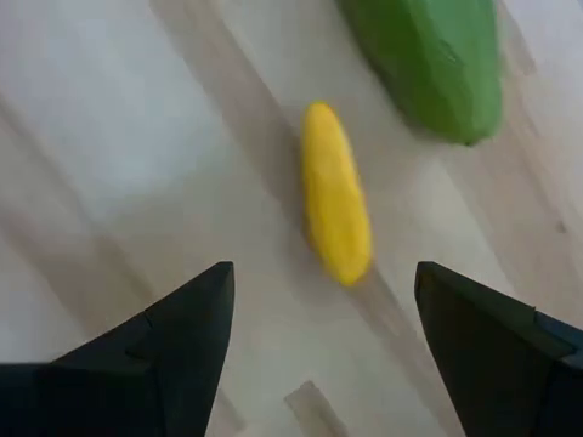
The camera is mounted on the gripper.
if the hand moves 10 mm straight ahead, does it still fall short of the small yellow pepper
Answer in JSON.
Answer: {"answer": true}
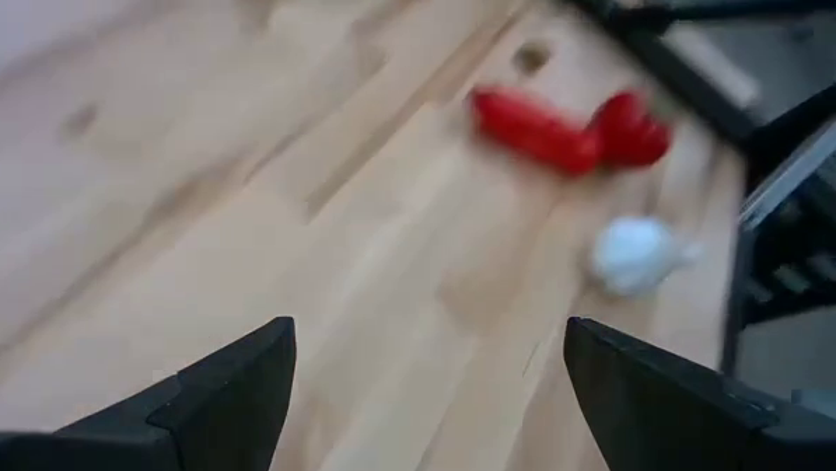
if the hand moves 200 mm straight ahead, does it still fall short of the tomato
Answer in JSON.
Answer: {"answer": true}
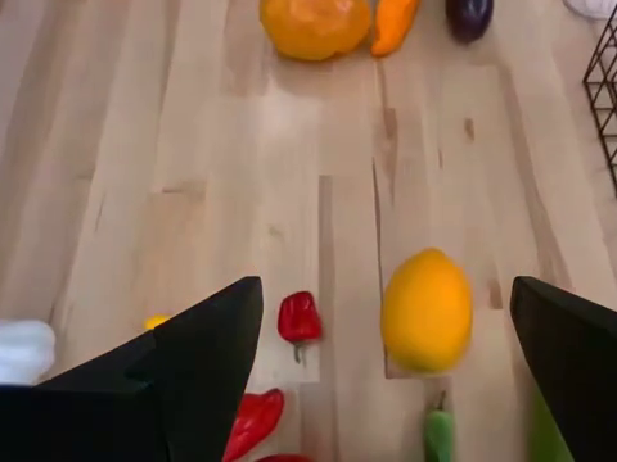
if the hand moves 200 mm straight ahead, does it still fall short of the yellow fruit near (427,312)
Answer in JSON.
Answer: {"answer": false}
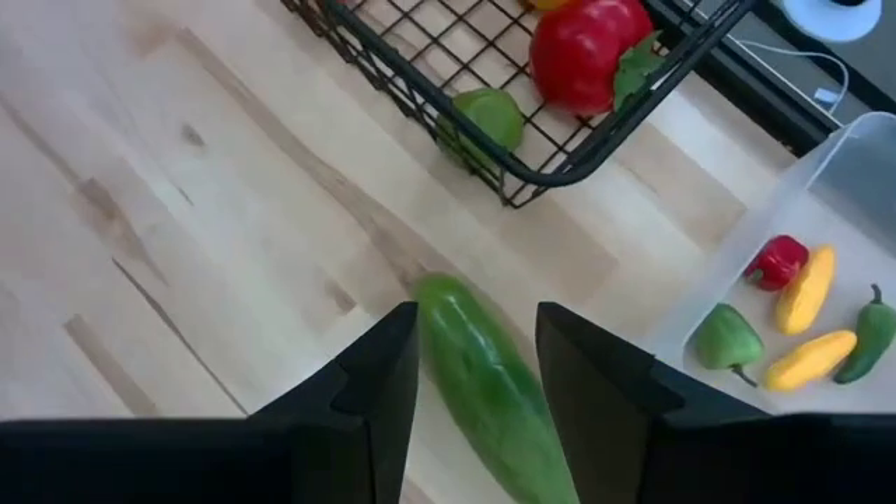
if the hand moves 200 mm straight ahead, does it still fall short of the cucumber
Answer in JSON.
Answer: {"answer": false}
